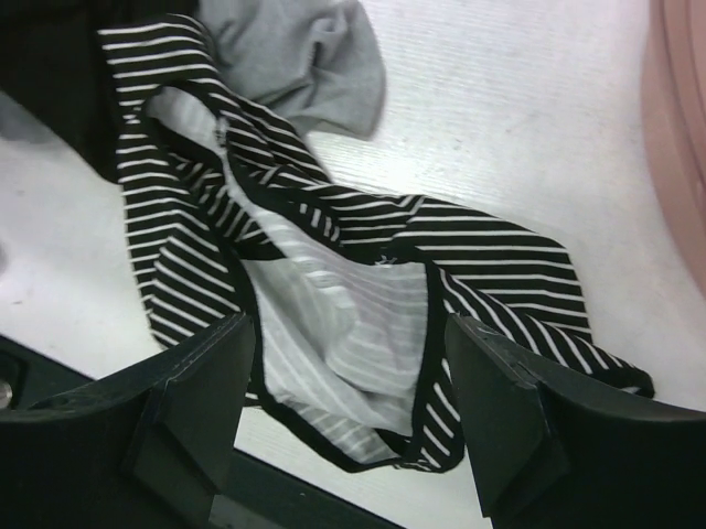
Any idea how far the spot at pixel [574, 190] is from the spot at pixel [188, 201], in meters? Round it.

Roughly 0.25 m in a straight line.

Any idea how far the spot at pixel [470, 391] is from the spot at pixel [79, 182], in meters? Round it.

Roughly 0.41 m in a straight line.

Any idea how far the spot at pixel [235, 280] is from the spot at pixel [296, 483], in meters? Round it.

Roughly 0.18 m in a straight line.

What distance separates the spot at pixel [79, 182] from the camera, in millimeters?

That's 398 mm.

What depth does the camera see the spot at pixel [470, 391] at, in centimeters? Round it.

The spot at pixel [470, 391] sits about 12 cm away.

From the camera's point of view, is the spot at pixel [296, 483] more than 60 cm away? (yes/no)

no

